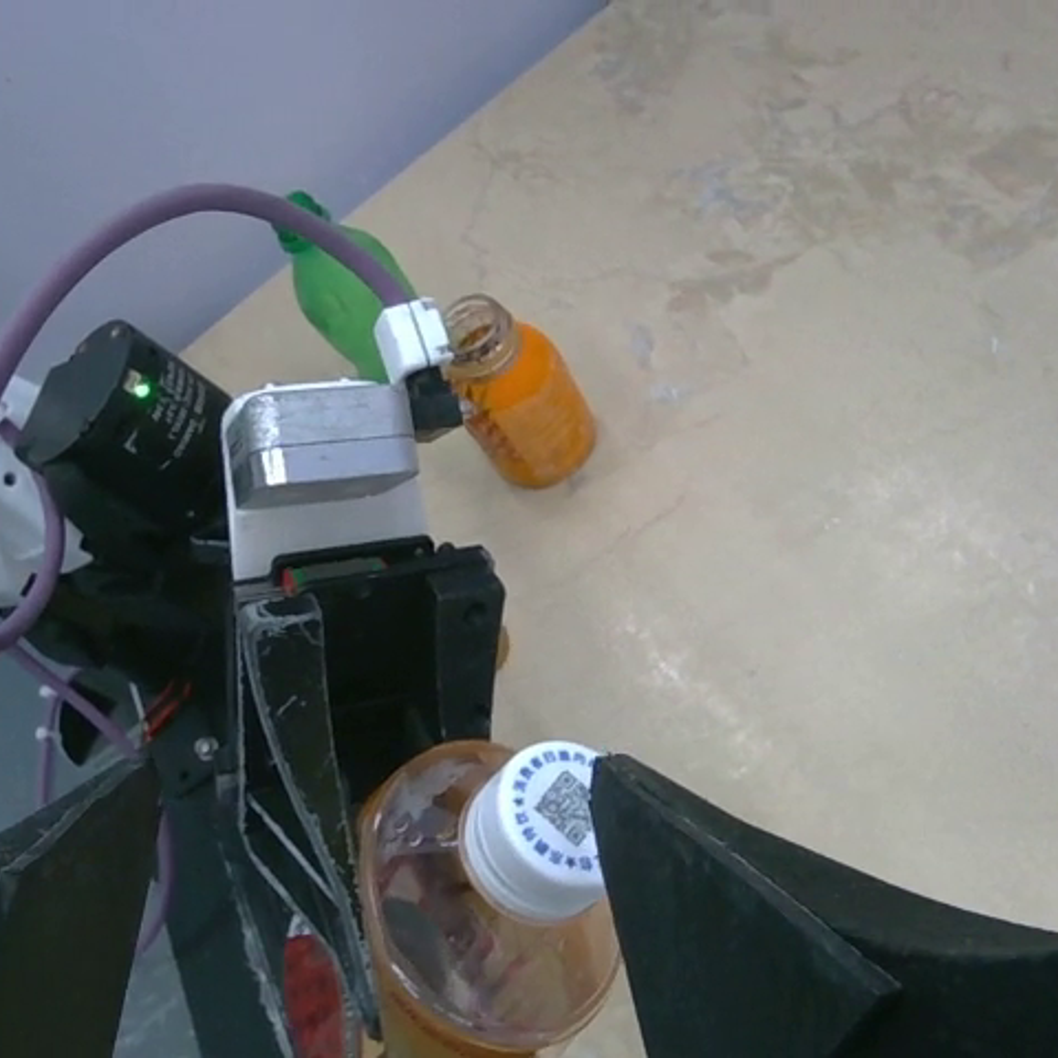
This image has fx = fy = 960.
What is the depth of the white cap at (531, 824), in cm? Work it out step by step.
Actual size ≈ 3.2 cm
Opposite edges: (528, 749), (536, 920)
Apparent size = √((536 − 528)² + (920 − 749)²) = 171 px
Depth = focal length × actual size ÷ apparent size = 960 × 3.2 ÷ 171 = 18.0 cm
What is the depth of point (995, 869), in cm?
37.0
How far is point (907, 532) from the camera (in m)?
0.444
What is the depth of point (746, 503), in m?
0.488
